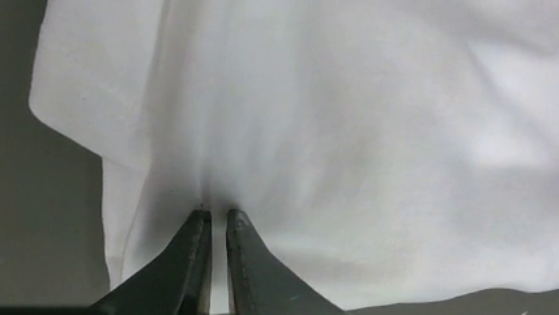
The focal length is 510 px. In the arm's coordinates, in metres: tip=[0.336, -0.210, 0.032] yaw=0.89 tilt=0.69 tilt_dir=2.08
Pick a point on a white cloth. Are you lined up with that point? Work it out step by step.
White cloth: at (357, 45)
Going straight down, the gripper lands at: (217, 222)
Offset right in the picture ≈ 0.039 m
Offset up in the picture ≈ 0.050 m
Picture right, in the arm's axes = (cos(yaw), sin(yaw)) = (cos(0.89), sin(0.89)) = (0.629, 0.777)
Picture up, in the arm's axes = (-sin(yaw), cos(yaw)) = (-0.777, 0.629)
Move = offset right × picture right + offset up × picture up = 0.039 × (0.629, 0.777) + 0.050 × (-0.777, 0.629) = (-0.014, 0.062) m
New position = tip + move = (0.336, -0.210) + (-0.014, 0.062) = (0.322, -0.148) m
Length of the move = √((-0.014)² + 0.062²) = 0.064 m
Lined up (within 0.02 m)? 0.064 ≥ 0.02, so no
